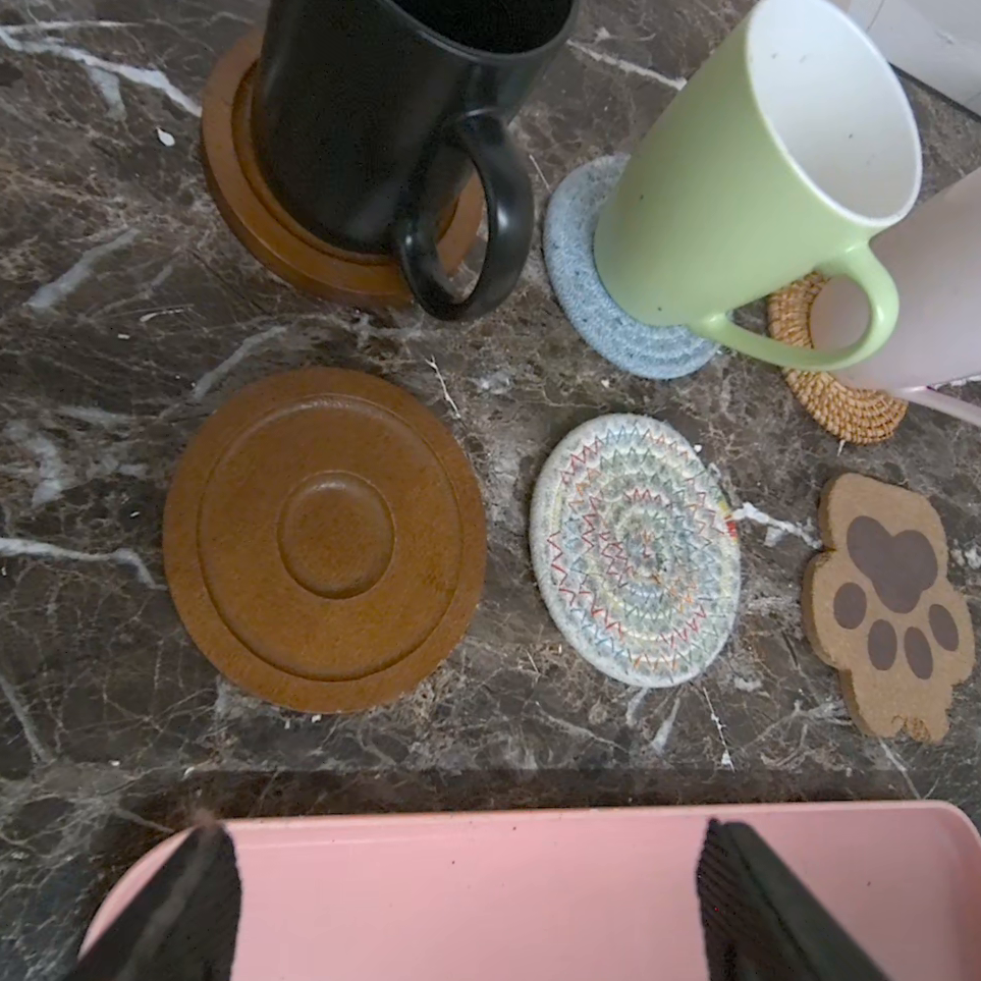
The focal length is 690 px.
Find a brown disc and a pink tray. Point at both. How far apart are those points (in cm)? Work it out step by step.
Brown disc: at (324, 506), depth ≈ 23.4 cm
Pink tray: at (452, 947), depth ≈ 22.4 cm
Difference in the image plane ≈ 14.2 cm
Depth difference = 23.4 - 22.4 = 1.0 cm
Straight-line distance = √(difference in the image plane² + depth difference²) = √(14.2² + 1.0²) = 14.2 cm
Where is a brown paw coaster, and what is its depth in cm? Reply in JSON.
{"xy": [887, 620], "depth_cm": 33.9}
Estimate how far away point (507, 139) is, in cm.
19.5
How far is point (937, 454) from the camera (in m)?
0.396
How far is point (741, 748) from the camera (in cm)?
29.3
